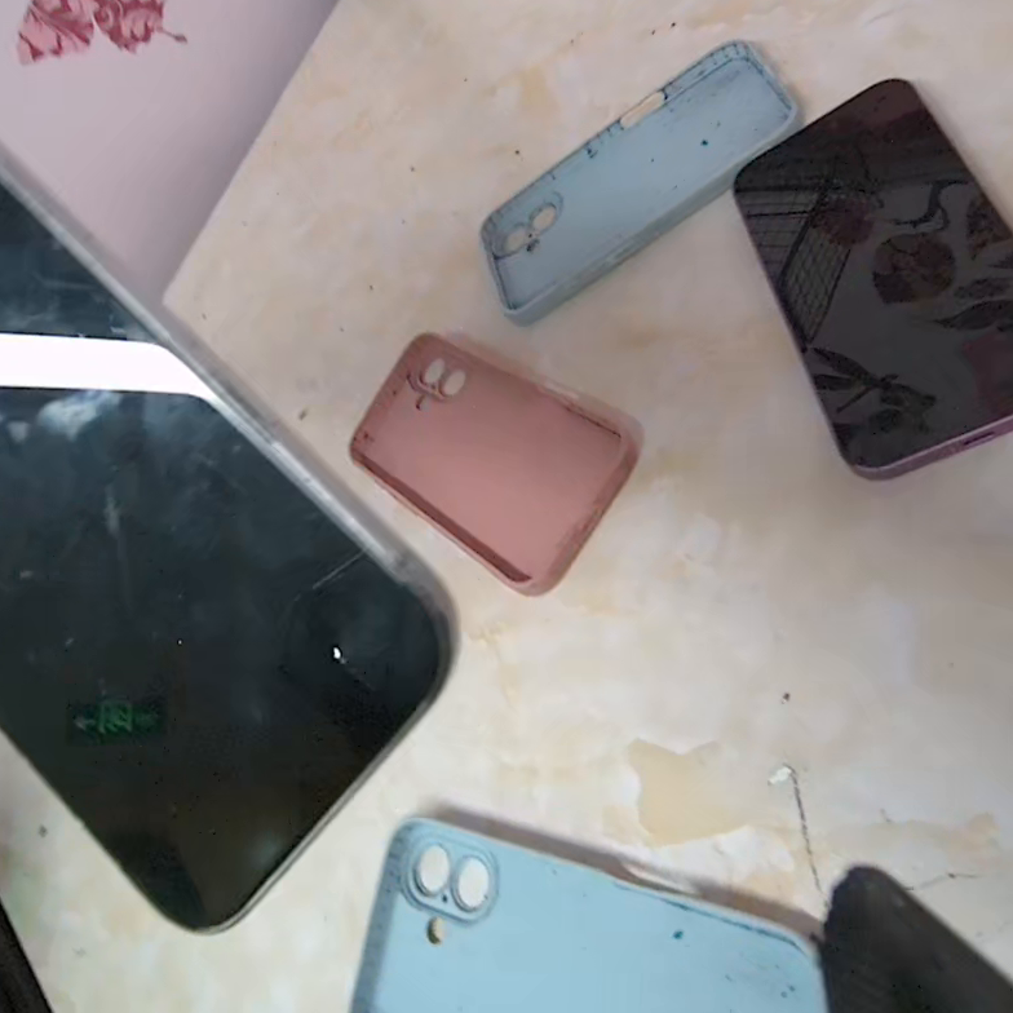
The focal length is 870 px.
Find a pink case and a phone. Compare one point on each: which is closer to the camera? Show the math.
Pink case: at (476, 442), depth ≈ 39.6 cm
Phone: at (941, 340), depth ≈ 27.4 cm
Comparison: 27.4 < 39.6
Closer to the camera: phone
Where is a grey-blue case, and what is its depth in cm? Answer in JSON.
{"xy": [664, 156], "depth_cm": 40.3}
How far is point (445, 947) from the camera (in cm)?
29.2
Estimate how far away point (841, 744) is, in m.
0.245
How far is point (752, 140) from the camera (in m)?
0.373
